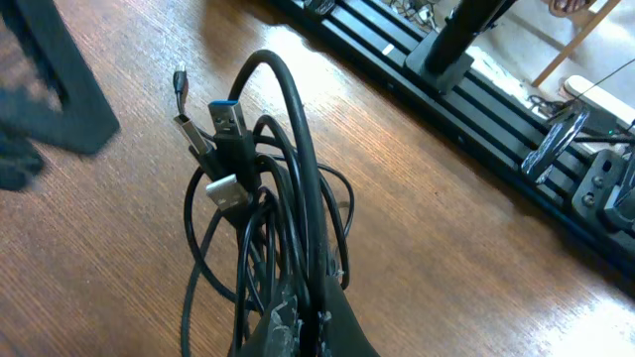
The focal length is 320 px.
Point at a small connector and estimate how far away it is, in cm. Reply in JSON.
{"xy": [228, 194], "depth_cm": 13.1}
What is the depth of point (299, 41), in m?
0.30
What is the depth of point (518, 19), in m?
1.40
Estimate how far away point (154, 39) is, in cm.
28.3
